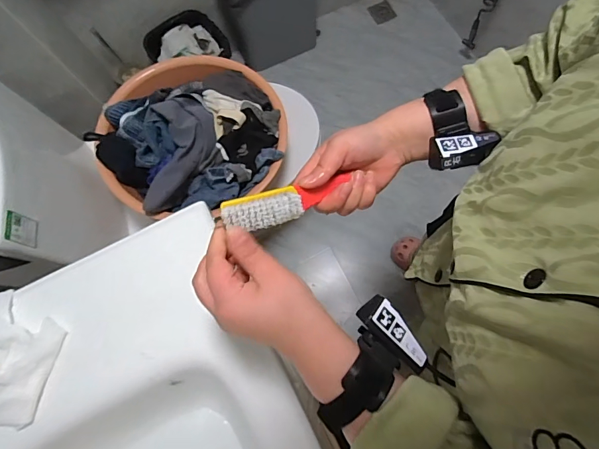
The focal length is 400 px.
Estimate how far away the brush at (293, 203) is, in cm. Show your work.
Edge pixels: (219, 214), (351, 179)
Real size across the view ~ 13.2 cm
Size in the image = sqrt((351 - 219)**2 + (214 - 179)**2) = 137 px
Distance from the camera = focal length * real size / size in the image = 400 * 13.2 / 137 = 38.5 cm
